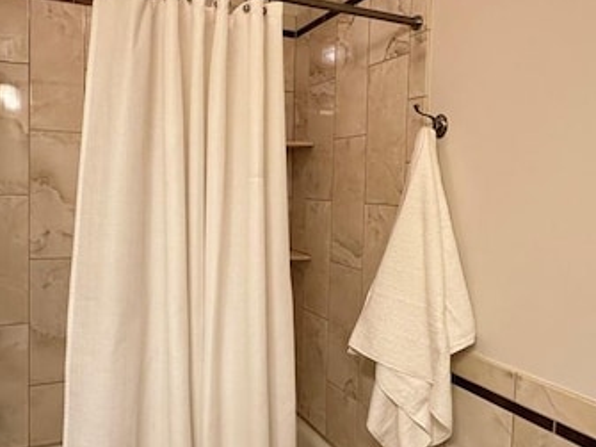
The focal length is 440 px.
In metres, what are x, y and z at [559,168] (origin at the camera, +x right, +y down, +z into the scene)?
(0.57, -0.13, 1.11)

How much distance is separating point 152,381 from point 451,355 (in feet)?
2.66

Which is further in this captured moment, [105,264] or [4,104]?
[4,104]

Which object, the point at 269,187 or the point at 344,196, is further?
the point at 344,196

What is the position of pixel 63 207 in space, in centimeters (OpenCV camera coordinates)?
(-98, -7, 169)

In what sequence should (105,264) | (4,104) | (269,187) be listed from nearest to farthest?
1. (105,264)
2. (269,187)
3. (4,104)

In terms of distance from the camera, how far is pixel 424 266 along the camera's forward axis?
1309 mm

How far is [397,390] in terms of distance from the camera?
4.37 feet

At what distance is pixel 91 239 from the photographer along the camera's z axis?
99 cm

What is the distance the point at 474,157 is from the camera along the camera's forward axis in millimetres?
1300

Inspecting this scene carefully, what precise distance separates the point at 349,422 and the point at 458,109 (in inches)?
47.2

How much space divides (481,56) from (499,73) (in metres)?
0.08

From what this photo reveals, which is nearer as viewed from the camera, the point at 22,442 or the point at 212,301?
the point at 212,301

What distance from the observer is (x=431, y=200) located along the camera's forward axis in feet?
4.32

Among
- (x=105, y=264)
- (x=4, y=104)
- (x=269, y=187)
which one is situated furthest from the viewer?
(x=4, y=104)

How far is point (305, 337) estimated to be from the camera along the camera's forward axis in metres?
2.06

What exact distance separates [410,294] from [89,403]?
88 centimetres

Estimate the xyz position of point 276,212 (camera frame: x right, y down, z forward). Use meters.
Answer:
(-0.07, -0.03, 1.20)

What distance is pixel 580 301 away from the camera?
1082mm

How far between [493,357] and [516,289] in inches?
7.7

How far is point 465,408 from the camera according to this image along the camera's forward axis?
1.32 m

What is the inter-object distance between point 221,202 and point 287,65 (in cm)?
121

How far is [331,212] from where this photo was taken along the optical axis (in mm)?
1853
